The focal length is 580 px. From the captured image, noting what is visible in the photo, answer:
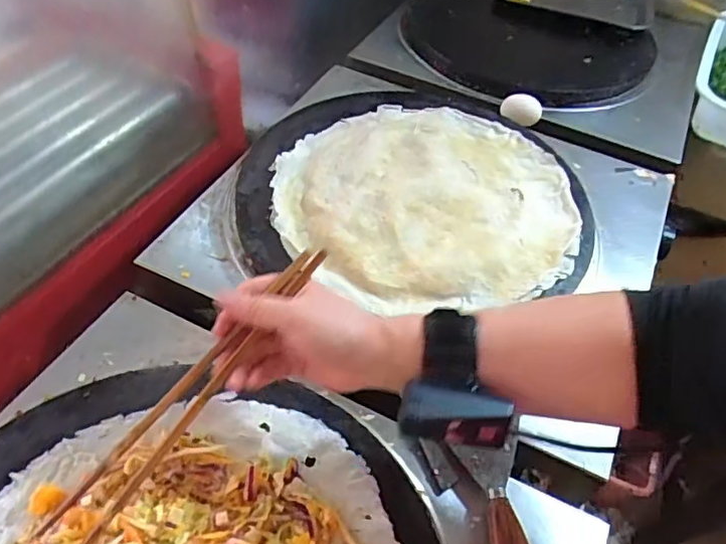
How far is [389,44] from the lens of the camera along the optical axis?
86.0cm

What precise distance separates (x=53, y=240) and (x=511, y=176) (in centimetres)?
49.9

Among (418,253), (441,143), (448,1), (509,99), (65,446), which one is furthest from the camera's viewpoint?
(448,1)

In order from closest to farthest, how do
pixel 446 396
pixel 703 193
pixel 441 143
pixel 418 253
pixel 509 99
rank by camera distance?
pixel 446 396, pixel 418 253, pixel 441 143, pixel 509 99, pixel 703 193

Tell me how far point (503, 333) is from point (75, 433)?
0.34 m

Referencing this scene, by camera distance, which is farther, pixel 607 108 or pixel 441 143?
pixel 607 108

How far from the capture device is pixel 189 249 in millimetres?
596

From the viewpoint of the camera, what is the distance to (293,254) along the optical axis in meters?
0.57

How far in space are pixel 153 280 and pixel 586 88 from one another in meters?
0.65

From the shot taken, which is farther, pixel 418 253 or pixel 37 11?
pixel 37 11

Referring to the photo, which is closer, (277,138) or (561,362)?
(561,362)

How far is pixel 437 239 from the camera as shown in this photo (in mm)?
587

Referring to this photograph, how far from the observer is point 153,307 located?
577 millimetres

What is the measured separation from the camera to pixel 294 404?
1.595 feet

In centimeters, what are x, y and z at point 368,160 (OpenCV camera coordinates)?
(0.6, -12.5, 65.5)

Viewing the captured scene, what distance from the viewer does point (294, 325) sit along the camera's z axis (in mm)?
401

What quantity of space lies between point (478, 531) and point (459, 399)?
154 mm

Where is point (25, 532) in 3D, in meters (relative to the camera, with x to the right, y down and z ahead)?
(-0.234, 0.181, 0.404)

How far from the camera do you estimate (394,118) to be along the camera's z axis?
2.354 ft

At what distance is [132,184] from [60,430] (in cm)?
31.7

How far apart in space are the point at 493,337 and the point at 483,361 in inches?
0.72

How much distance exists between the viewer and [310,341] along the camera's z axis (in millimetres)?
399

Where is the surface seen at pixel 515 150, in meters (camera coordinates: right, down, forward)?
(0.181, -0.145, 0.692)
